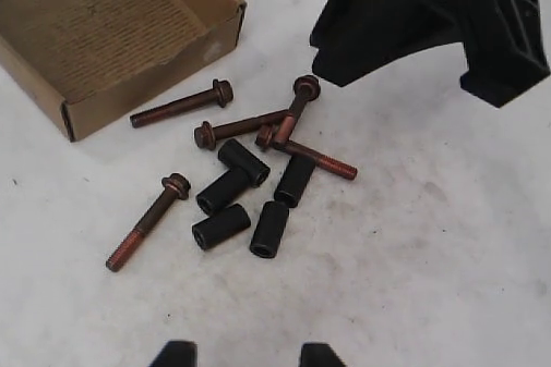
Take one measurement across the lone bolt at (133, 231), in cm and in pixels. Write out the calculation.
Physical size ≈ 7.2 cm
Edge pixels: (106, 262), (184, 178)
Apparent size = √((184 - 106)² + (262 - 178)²) = 115 px
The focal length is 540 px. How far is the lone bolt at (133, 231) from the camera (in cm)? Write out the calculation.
Distance = focal length · physical size / apparent size = 540 · 7.2 / 115 = 33.8 cm
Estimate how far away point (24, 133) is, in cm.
35.6
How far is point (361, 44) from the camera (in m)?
0.241
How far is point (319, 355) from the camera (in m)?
0.108
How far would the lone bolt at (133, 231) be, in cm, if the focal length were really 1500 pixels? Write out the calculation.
Distance = focal length · physical size / apparent size = 1500 · 7.2 / 115 = 93.9 cm
